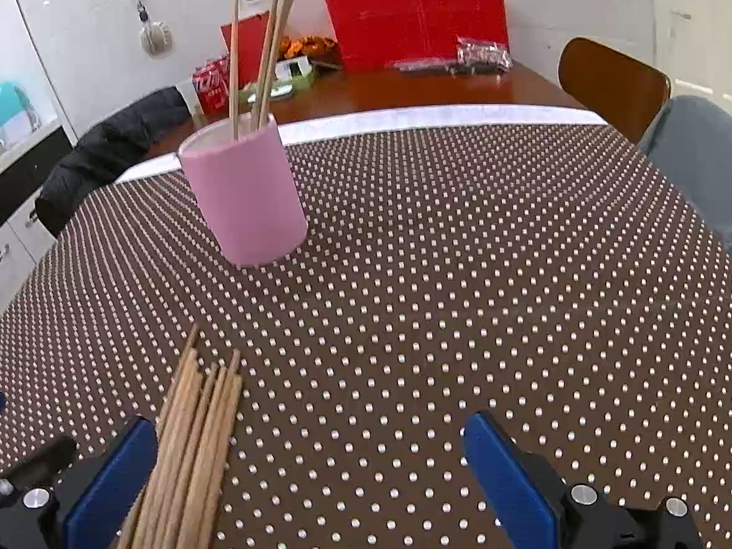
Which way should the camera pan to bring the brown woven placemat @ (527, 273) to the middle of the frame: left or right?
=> right
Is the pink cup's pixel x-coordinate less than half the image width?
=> yes
